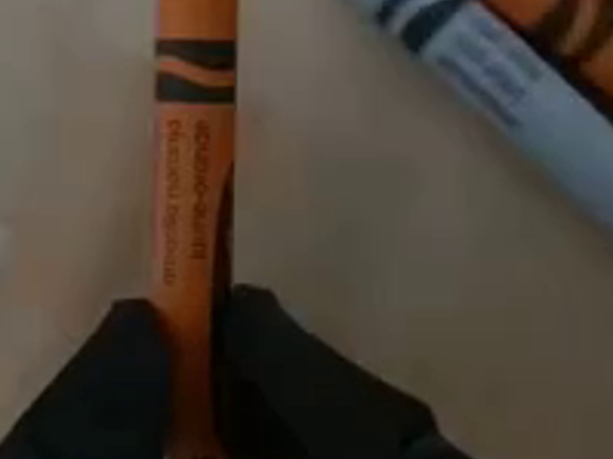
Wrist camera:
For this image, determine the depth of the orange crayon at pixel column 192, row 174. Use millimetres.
About 98 millimetres from the camera.
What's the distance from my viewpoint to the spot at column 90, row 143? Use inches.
I'd estimate 4.7 inches.
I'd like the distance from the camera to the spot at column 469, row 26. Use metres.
Approximately 0.108 metres.
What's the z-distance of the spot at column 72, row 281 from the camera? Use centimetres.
The spot at column 72, row 281 sits about 12.2 centimetres away.
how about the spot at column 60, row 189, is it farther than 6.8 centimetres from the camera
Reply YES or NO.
YES
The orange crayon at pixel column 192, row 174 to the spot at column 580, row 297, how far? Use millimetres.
The distance is about 46 millimetres.
